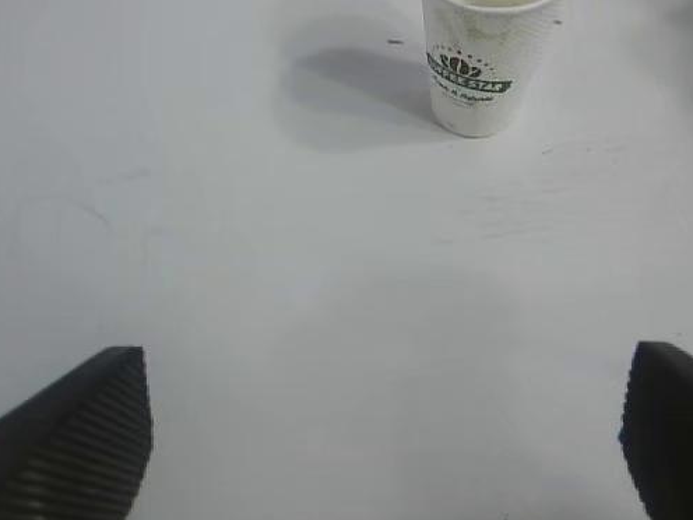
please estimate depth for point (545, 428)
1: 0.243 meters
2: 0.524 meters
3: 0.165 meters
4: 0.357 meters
4
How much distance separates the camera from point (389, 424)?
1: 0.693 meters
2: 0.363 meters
2
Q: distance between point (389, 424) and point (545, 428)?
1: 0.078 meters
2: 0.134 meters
1
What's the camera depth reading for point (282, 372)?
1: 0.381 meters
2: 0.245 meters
1
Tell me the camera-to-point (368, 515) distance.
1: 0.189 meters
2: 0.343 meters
2
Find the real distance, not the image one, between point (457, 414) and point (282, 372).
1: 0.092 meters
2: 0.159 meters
1
